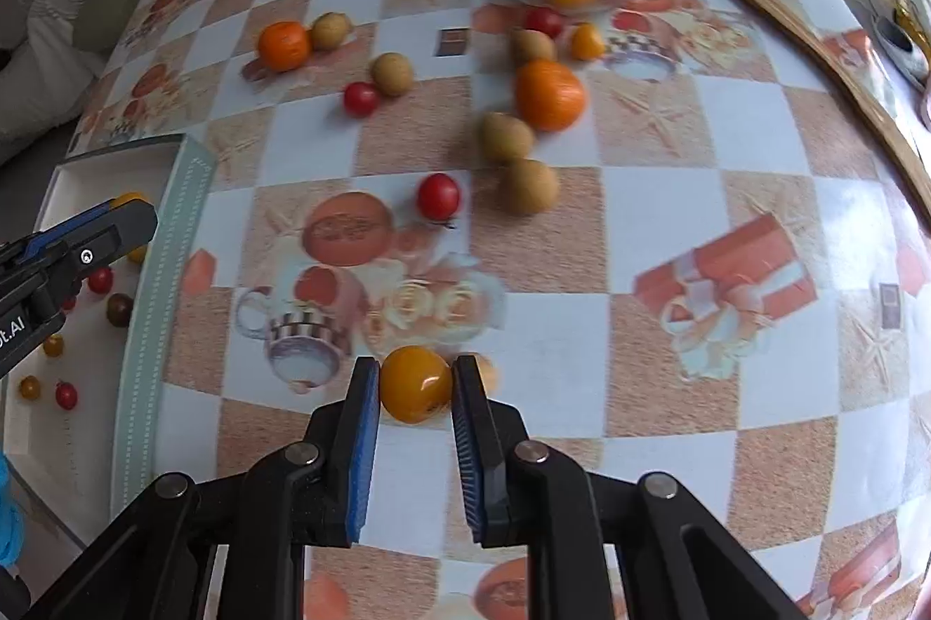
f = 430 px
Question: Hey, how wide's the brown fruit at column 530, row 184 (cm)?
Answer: Around 2.6 cm across.

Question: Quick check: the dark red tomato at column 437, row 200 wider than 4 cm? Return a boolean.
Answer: False

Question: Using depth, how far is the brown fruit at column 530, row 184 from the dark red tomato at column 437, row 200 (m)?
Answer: Somewhere around 0.043 m.

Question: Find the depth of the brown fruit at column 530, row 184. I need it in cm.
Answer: Looks like 18.1 cm.

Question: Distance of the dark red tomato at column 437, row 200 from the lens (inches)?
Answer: It's about 7.7 in away.

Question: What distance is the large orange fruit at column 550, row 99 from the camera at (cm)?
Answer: 18.4 cm from the camera.

